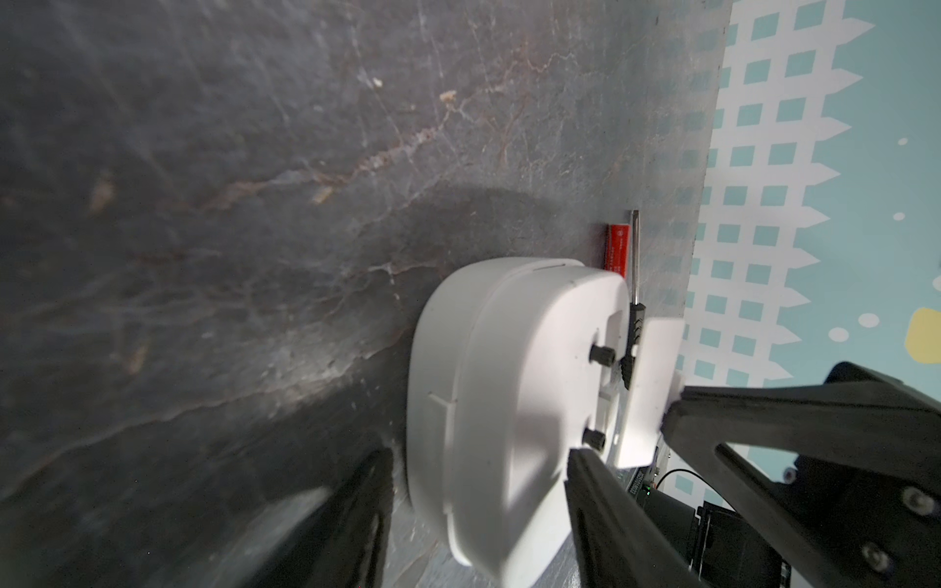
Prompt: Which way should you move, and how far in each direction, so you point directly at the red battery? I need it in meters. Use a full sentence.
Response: The planar move that aligns the end effector with the red battery is 0.091 meters right and 0.023 meters up.

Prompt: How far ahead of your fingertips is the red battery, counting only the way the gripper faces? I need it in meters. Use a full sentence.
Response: Ignoring sideways offset, the red battery is ahead of the fingertips along the gripper's pointing direction by 0.137 meters.

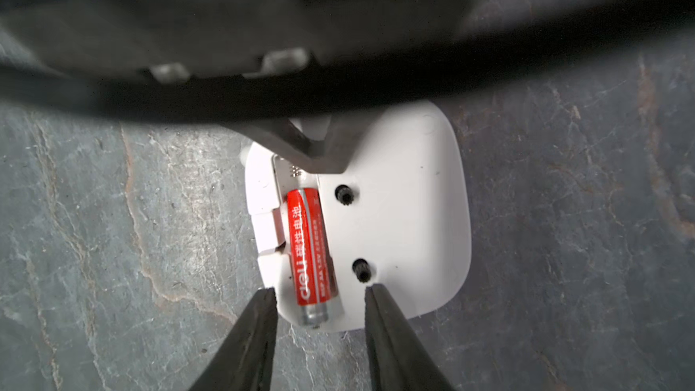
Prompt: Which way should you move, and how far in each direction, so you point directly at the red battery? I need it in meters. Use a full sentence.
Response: The planar move that aligns the end effector with the red battery is 0.005 meters left and 0.005 meters up.

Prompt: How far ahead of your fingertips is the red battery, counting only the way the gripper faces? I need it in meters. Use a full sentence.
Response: Ignoring sideways offset, the red battery is ahead of the fingertips along the gripper's pointing direction by 0.017 meters.

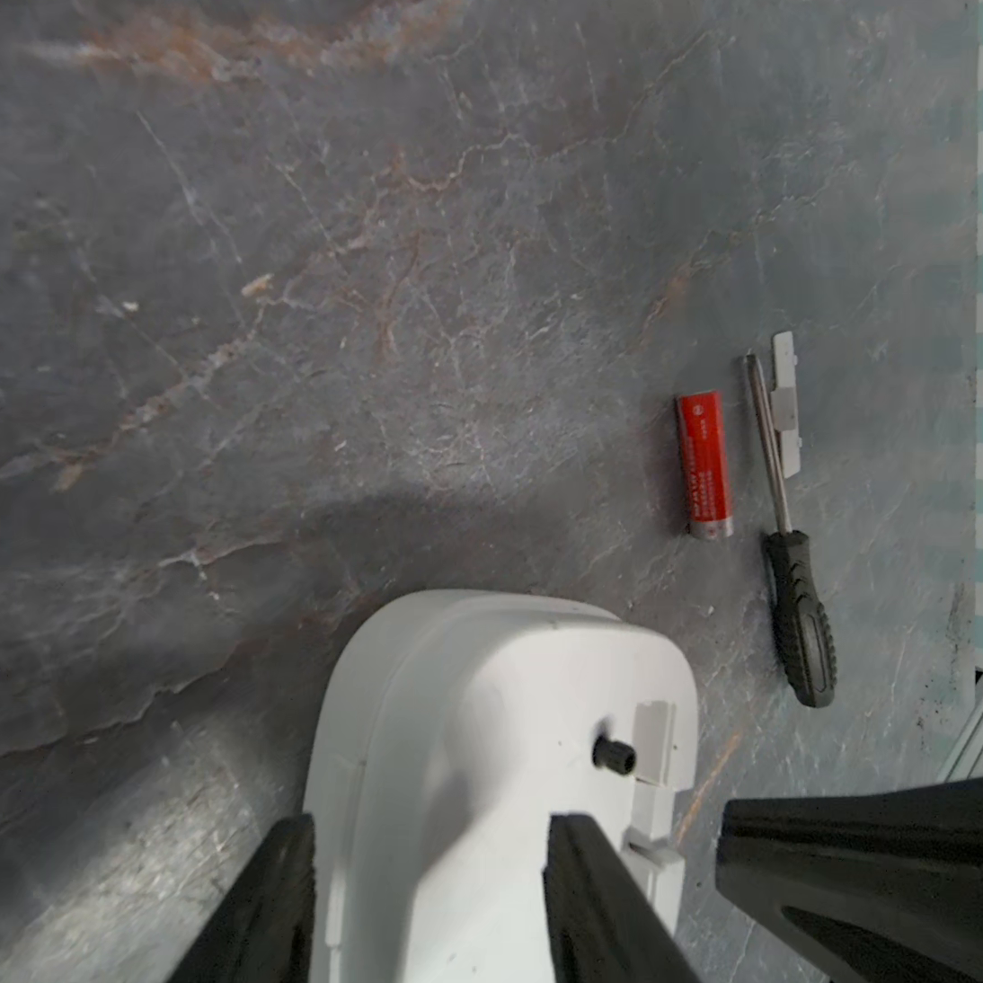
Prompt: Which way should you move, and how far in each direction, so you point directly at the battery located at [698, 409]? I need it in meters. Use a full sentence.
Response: The planar move that aligns the end effector with the battery is 0.092 meters right and 0.027 meters up.

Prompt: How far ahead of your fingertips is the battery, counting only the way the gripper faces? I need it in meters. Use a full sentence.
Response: Ignoring sideways offset, the battery is ahead of the fingertips along the gripper's pointing direction by 0.132 meters.

